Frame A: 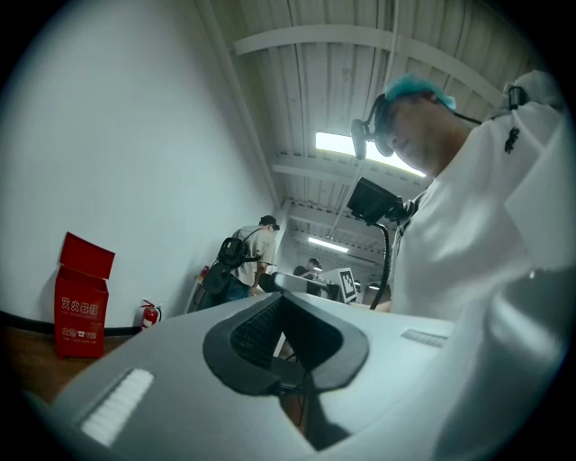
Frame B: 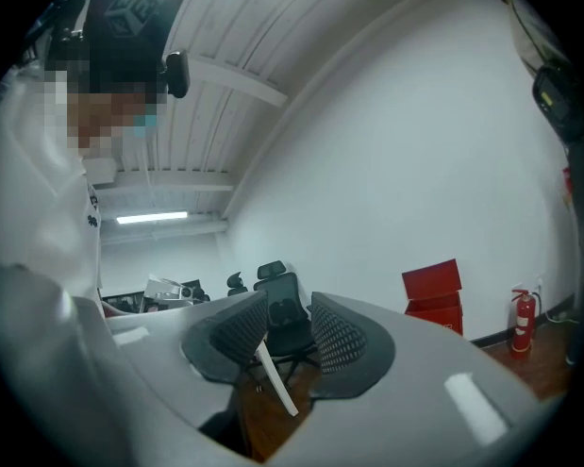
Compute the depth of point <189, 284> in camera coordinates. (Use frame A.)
Depth: 986 mm.
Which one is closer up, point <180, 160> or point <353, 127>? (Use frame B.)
That would be point <353, 127>.
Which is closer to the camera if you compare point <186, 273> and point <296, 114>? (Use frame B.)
Looks like point <296, 114>.
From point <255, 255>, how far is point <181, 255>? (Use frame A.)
roughly 598 mm
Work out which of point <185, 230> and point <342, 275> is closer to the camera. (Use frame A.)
Point <342, 275> is nearer.
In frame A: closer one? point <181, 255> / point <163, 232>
Pretty sure it's point <163, 232>.
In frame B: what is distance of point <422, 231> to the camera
Around 601 mm.
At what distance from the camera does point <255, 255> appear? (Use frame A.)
I'd estimate 1082 mm.
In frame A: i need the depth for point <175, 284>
Its depth is about 858 mm.
